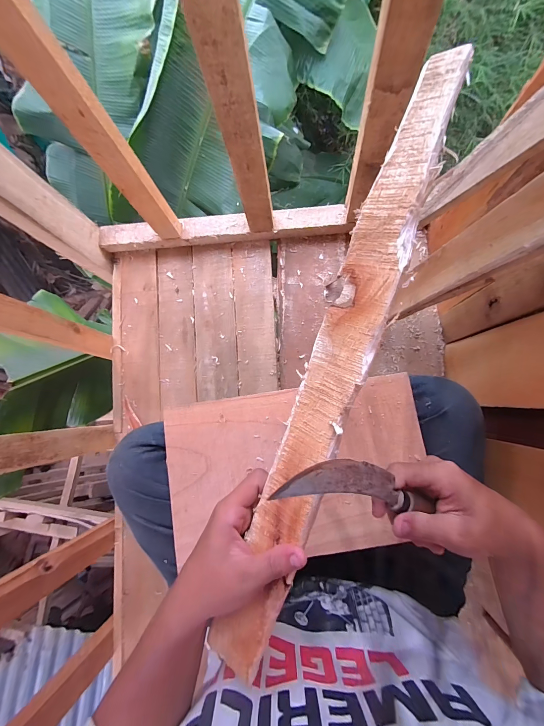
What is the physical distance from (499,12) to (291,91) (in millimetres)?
1598

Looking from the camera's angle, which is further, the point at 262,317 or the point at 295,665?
the point at 262,317

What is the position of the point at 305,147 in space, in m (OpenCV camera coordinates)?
(0.205, -1.306, 1.796)

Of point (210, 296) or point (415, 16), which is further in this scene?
point (210, 296)

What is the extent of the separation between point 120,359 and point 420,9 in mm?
708

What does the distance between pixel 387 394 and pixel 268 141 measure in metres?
1.048

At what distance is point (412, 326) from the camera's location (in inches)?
24.14

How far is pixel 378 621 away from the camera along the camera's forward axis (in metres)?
0.344

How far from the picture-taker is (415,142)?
229 millimetres

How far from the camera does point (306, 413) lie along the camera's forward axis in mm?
245

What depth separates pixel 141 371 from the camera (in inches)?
26.29

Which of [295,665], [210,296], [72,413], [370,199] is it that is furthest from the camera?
[72,413]

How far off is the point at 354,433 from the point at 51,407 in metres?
0.910

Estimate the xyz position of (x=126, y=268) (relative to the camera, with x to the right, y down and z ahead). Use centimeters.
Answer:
(-34.1, -22.3, 69.6)

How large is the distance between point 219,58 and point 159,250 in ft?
1.396

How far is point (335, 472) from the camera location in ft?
0.660

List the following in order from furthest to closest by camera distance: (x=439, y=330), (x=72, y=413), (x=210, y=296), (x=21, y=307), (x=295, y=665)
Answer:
(x=72, y=413) > (x=210, y=296) > (x=439, y=330) > (x=21, y=307) > (x=295, y=665)

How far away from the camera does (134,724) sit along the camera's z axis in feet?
0.851

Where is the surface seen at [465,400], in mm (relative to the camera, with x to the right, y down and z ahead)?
(251, 49, 385)

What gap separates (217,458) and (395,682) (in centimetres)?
27.4

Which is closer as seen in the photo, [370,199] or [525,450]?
[370,199]

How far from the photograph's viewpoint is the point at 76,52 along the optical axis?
104.1 centimetres

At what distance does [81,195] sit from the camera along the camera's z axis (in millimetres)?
1330
